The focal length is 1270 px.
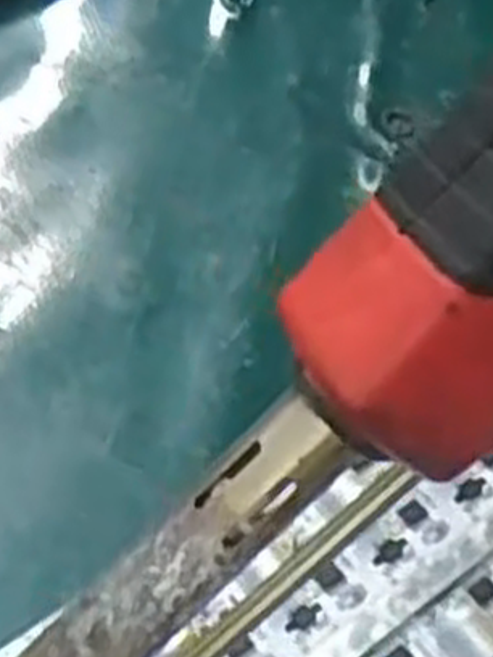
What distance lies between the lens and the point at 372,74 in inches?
13.54

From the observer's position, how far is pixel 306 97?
0.34m

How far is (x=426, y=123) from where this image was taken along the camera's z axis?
33.3 centimetres

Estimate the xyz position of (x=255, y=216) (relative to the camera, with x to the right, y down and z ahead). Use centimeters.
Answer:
(0.2, -2.8, 31.0)

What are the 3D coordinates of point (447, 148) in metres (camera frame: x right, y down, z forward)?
(0.026, -0.024, 0.167)

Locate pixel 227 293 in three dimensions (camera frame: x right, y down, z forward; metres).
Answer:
(-0.004, -0.008, 0.294)

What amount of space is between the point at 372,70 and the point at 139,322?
0.11 m

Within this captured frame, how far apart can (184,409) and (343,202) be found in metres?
0.07

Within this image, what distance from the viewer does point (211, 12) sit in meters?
0.35

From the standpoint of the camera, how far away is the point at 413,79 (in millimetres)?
344

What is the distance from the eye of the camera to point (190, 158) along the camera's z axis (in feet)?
1.06

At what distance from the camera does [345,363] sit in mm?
160

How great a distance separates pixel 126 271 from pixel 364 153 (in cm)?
7.2

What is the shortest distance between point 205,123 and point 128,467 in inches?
4.13

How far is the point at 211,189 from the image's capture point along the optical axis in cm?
31.6

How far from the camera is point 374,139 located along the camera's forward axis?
327 mm
